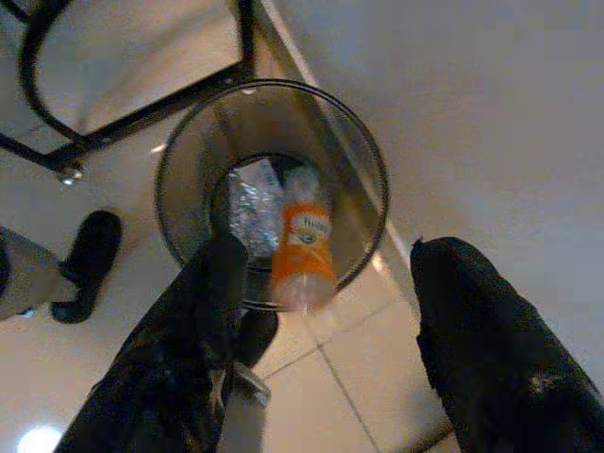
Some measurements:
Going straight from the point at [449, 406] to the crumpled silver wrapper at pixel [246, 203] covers 57.0 centimeters.
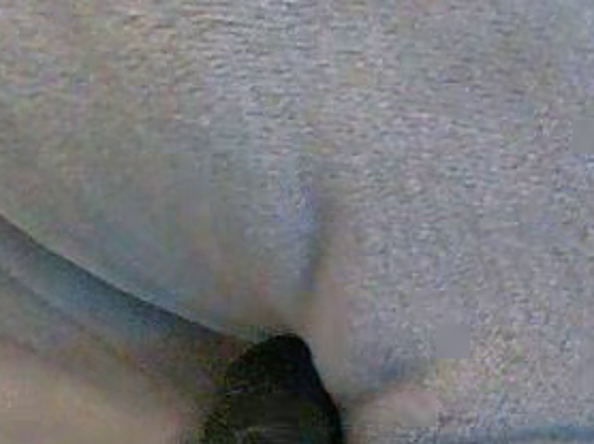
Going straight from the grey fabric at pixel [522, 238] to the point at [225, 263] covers 2.6 centimeters.
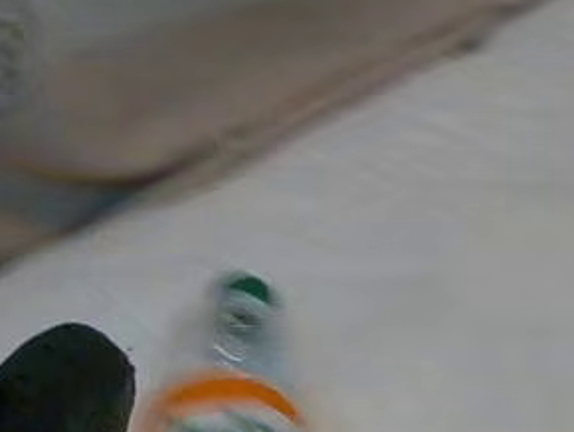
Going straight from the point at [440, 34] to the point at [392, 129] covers 14.9 centimeters.
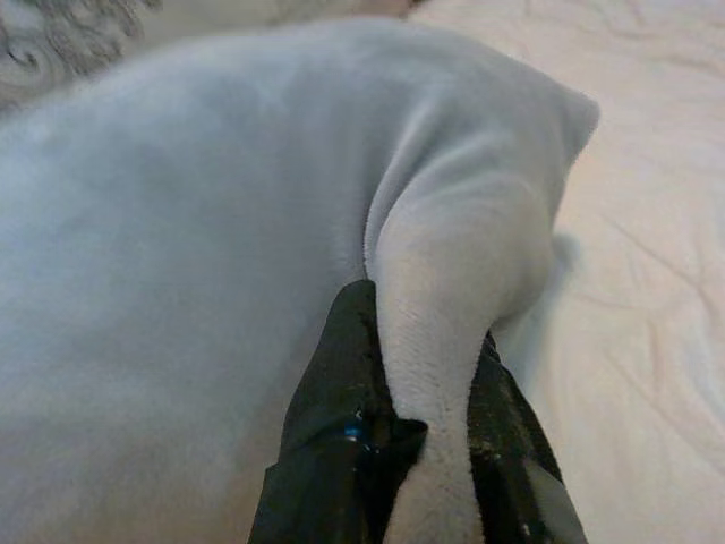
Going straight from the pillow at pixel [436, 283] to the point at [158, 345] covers 5.3 centimeters.
